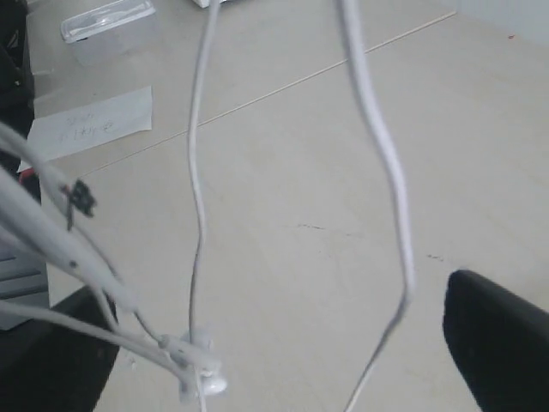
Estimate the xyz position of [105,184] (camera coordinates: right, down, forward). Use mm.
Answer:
(-223, -7, 564)

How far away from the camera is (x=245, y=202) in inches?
19.22

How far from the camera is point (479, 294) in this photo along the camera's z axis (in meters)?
0.103

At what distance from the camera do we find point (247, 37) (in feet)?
2.626

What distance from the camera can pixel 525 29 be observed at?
612 mm

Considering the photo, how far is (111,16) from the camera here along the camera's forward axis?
0.838m

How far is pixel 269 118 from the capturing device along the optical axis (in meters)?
0.599

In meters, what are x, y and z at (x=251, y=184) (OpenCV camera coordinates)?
(-0.026, -0.006, 0.510)

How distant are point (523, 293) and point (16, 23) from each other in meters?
1.316

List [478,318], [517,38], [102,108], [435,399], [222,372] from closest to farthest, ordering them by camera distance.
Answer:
[478,318] → [435,399] → [222,372] → [517,38] → [102,108]

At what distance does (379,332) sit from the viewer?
351 mm

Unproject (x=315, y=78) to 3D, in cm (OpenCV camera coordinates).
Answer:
(6.5, -17.0, 65.1)

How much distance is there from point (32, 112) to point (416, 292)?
71.1cm

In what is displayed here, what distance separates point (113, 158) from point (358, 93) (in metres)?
0.359

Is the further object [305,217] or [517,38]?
[517,38]

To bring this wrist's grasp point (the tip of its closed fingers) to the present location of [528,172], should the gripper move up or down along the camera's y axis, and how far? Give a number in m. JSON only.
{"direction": "up", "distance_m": 0.050}

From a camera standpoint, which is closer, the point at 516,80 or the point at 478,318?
the point at 478,318

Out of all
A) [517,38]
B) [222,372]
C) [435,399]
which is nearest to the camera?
[435,399]

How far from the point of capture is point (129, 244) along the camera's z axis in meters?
0.477

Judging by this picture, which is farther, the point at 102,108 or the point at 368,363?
the point at 102,108

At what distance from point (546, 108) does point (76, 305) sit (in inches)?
22.08

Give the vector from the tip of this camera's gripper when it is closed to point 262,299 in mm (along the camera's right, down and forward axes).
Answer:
(-12, 69, 274)

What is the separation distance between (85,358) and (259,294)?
302mm

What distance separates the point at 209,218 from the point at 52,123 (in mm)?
402

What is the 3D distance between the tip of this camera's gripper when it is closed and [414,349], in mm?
259

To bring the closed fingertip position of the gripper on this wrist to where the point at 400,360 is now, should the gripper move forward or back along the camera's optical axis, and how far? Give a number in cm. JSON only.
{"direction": "forward", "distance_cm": 21.1}

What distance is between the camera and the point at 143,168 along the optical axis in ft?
1.878
